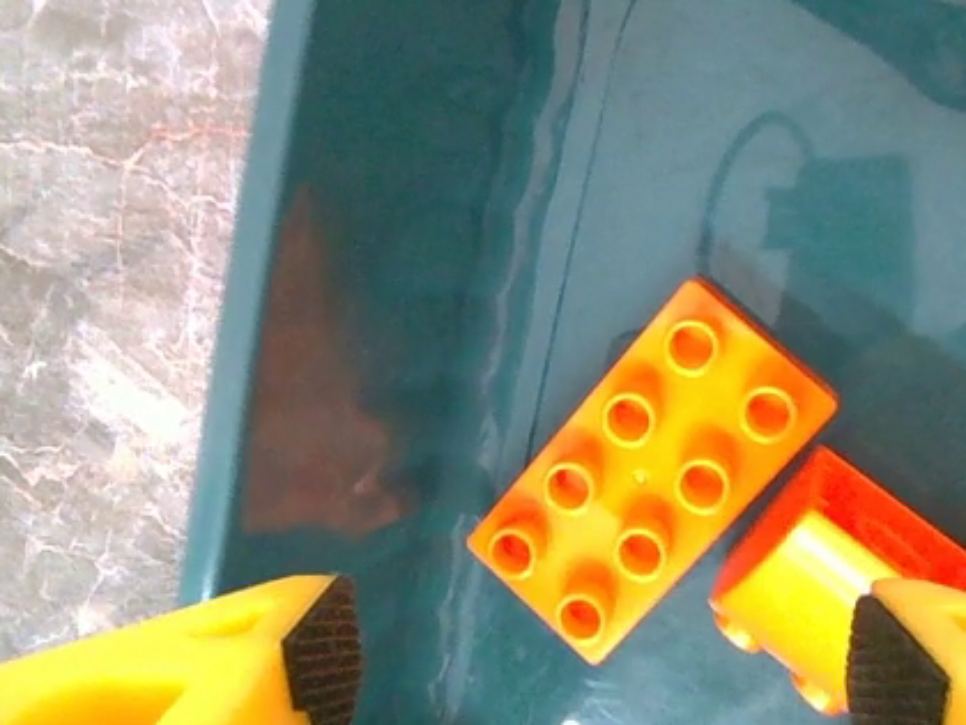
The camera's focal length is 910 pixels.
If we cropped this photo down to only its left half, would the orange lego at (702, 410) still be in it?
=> no
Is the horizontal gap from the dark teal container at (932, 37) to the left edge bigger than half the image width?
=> yes
